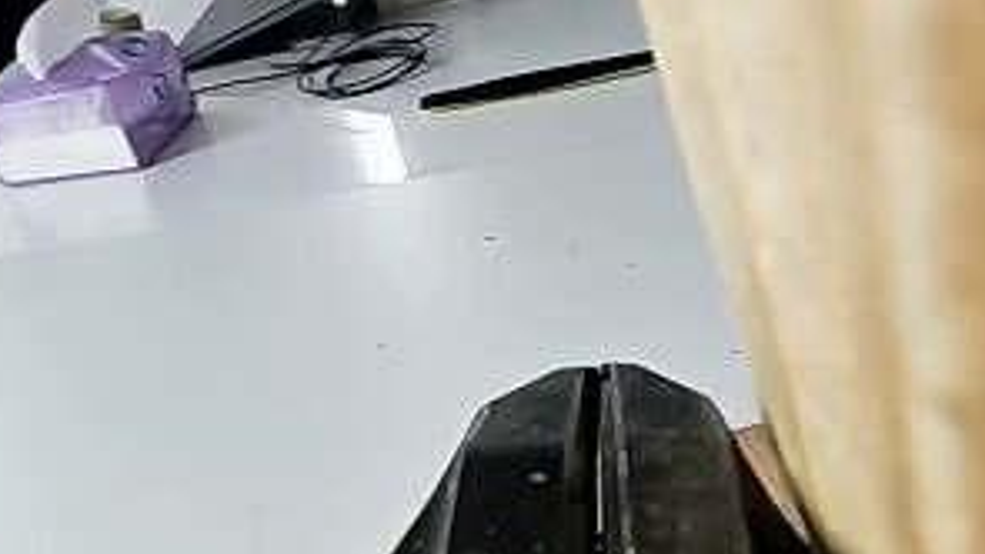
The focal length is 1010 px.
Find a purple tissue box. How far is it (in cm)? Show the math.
Position in the image: (111, 105)
Opposite edges: (64, 58), (109, 173)
Apparent size = √((109 − 64)² + (173 − 58)²) = 123 px
Real size ≈ 8.0 cm
Depth = focal length × real size ÷ apparent size = 1010 × 8.0 ÷ 123 = 65.7 cm
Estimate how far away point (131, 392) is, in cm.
42.9
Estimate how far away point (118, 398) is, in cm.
42.5
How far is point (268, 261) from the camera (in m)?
0.52
